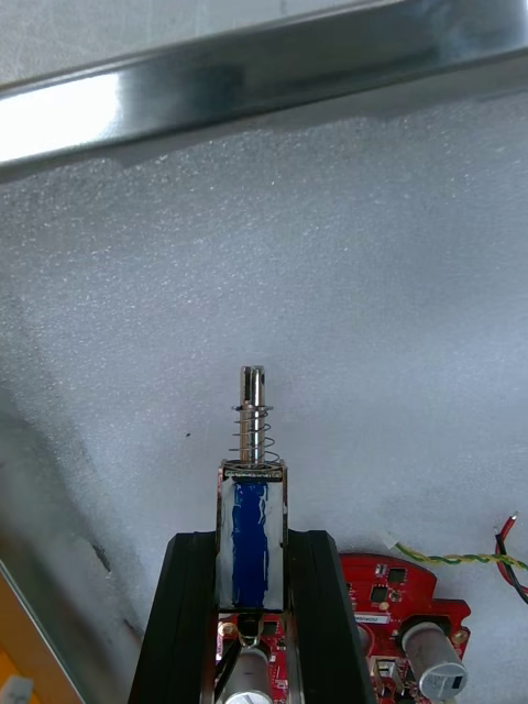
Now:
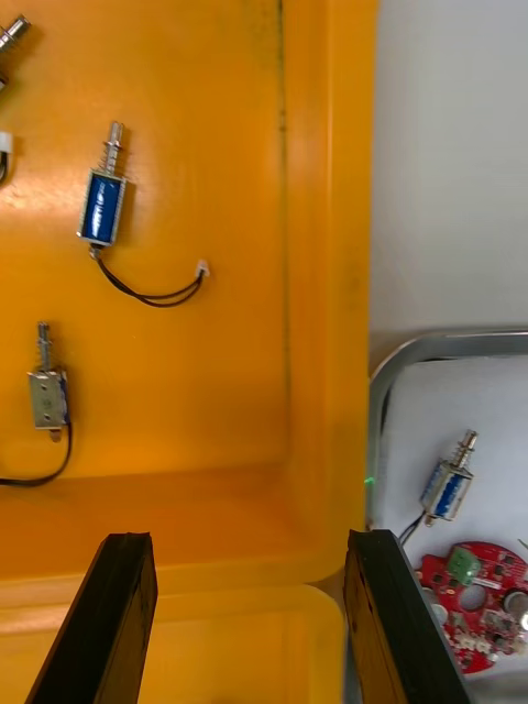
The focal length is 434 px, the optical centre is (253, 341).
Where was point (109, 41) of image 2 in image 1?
out of view
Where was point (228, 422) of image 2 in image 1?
out of view
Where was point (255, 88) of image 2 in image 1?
out of view
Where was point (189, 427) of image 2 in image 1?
out of view
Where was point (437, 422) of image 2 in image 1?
[155, 360]
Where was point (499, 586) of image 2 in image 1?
[388, 619]
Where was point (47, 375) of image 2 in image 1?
out of view
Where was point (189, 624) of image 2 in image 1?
out of view
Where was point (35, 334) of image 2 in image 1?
out of view
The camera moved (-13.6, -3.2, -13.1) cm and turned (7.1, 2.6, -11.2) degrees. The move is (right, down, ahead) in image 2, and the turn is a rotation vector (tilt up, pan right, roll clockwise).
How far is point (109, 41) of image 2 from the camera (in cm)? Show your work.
Same point in image 1: out of view, so can't triangulate
Depth by eye ≈ 18.3 cm
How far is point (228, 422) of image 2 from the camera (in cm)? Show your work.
Same point in image 1: out of view, so can't triangulate
Depth by eye ≈ 23.5 cm
